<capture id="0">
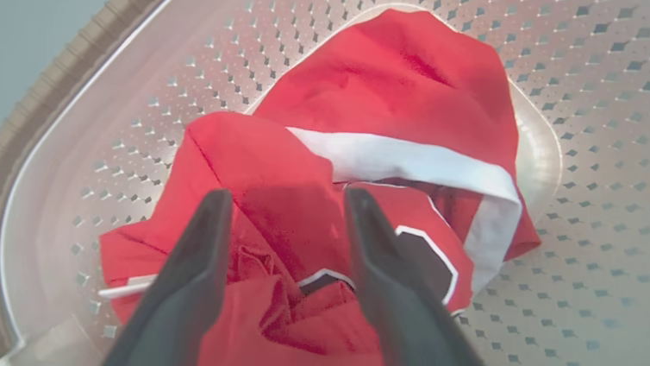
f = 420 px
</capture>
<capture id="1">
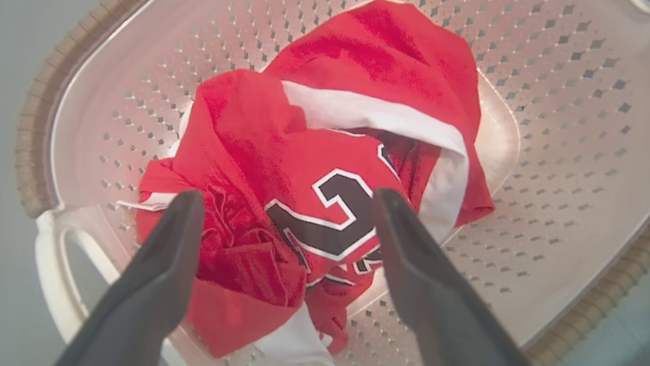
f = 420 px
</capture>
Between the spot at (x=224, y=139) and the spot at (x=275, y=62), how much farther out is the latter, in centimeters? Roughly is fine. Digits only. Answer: 5
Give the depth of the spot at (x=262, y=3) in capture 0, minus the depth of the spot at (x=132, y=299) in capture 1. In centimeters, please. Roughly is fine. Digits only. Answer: 13
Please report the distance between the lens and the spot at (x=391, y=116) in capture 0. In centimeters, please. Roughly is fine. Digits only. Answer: 21
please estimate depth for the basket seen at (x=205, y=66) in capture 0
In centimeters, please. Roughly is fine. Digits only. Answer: 21
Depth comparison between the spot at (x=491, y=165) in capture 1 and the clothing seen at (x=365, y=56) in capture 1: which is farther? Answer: spot at (x=491, y=165) in capture 1
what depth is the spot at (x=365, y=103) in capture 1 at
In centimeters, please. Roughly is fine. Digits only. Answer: 25
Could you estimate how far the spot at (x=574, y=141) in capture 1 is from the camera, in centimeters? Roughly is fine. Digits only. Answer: 26
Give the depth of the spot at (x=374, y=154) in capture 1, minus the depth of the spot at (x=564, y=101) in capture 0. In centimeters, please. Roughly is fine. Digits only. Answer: -4
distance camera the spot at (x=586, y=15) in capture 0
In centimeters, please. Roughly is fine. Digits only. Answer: 21
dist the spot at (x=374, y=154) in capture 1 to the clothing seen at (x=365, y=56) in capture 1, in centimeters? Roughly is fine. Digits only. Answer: 9
